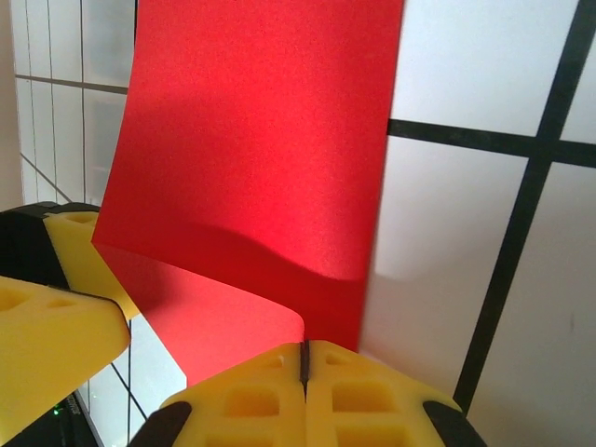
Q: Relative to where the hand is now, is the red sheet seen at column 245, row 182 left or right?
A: Left.
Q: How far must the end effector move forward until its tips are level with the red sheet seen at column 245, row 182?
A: 4.4 cm.
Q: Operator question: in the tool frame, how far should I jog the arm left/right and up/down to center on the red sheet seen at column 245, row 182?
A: 1.9 cm to the left and 3.3 cm up.
